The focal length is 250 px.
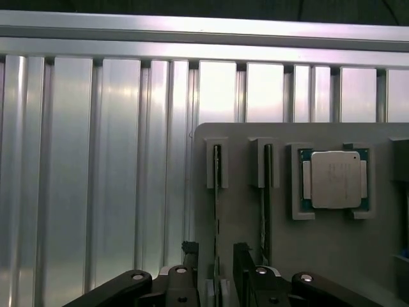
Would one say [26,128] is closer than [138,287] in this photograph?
No

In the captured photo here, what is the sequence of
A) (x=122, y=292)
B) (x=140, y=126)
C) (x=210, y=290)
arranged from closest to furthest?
1. (x=122, y=292)
2. (x=210, y=290)
3. (x=140, y=126)

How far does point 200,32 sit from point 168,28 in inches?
1.06

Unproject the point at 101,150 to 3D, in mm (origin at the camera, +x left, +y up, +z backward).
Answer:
(84, 5, -206)

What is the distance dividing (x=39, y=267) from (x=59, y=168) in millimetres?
82

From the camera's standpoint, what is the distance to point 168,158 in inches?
8.16

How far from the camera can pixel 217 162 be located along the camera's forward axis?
18.0 centimetres

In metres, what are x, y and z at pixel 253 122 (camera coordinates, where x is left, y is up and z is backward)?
(-0.041, 0.028, -0.207)

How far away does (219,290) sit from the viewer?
0.186 m

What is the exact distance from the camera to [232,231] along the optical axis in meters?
0.196

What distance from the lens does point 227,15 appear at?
41.50 inches

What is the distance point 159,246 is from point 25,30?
210mm

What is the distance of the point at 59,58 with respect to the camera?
0.206 m

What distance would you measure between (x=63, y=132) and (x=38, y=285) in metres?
0.126

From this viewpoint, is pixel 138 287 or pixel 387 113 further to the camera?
pixel 387 113

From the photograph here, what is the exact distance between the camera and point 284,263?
0.197 m

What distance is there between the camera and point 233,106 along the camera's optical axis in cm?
20.8

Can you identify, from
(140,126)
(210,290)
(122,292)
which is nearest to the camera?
(122,292)

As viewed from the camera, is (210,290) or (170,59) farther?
(170,59)

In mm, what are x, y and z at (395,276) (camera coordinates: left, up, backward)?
(-154, -96, -200)

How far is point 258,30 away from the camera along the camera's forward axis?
8.27 inches

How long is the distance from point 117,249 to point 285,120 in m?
0.175

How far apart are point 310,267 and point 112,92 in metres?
0.213
